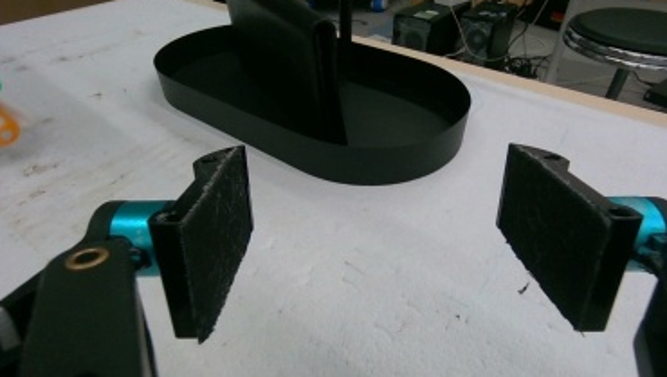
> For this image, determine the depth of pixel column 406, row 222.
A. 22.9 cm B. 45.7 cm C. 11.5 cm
A. 22.9 cm
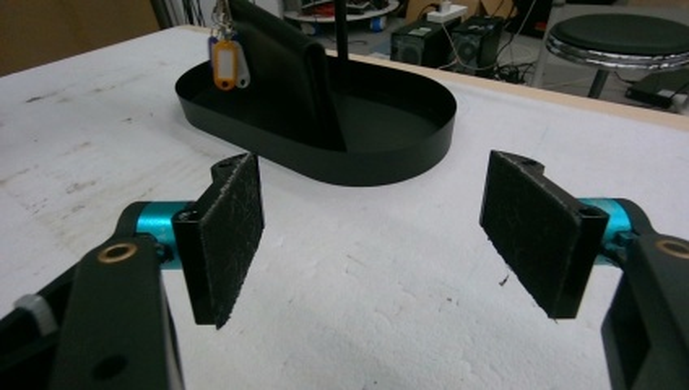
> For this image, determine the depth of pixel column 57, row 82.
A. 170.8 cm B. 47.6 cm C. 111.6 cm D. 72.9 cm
B. 47.6 cm
